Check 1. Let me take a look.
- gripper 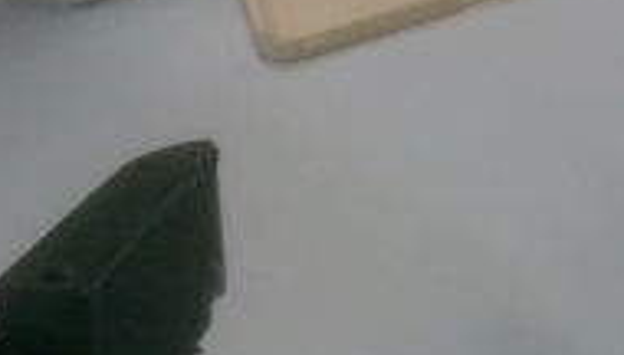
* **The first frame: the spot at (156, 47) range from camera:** 33 cm
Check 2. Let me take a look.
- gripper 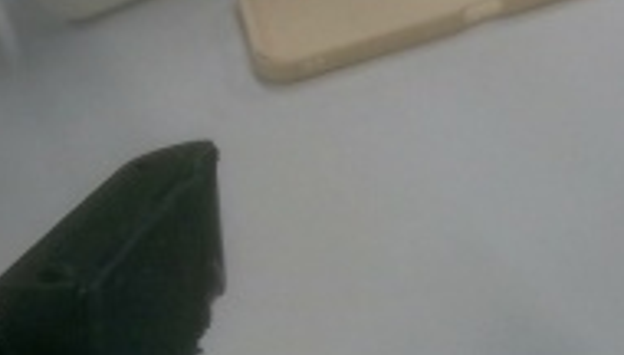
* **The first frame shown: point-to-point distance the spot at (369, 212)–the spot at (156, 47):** 14 cm
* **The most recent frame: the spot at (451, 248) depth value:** 23 cm
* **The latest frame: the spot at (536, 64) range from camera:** 28 cm
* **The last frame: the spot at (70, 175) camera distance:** 29 cm
